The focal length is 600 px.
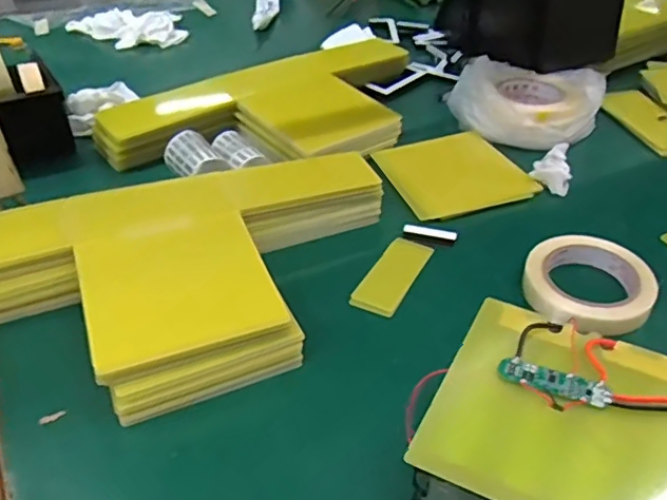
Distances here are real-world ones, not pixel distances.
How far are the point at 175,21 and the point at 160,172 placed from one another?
40.5 centimetres

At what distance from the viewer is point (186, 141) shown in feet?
2.07

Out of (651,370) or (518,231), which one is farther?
(518,231)

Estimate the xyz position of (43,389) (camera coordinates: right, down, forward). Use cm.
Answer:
(-20.8, 10.2, 44.4)

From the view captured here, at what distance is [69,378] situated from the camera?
449 mm

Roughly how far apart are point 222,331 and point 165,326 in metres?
0.04

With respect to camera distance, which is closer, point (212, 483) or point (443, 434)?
point (443, 434)

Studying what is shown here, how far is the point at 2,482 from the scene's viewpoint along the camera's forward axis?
390 mm

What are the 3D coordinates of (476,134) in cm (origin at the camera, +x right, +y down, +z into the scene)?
(17.3, -13.6, 71.1)

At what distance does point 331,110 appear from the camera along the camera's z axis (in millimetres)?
725

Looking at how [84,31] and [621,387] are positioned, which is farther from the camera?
[84,31]

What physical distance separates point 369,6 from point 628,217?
0.69 meters

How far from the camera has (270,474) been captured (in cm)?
39.7

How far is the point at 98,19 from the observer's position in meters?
0.96

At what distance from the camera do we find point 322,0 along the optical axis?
3.716 ft

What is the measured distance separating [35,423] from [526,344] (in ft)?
1.11

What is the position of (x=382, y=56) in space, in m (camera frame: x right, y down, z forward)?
(0.070, -0.261, 0.829)

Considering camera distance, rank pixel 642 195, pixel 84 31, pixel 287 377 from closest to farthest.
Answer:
pixel 287 377
pixel 642 195
pixel 84 31

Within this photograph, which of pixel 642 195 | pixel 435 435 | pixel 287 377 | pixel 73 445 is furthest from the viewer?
pixel 642 195

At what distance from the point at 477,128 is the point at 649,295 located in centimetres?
31.4

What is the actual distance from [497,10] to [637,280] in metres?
0.48

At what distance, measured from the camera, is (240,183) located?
562mm

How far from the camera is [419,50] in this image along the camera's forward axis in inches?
36.01
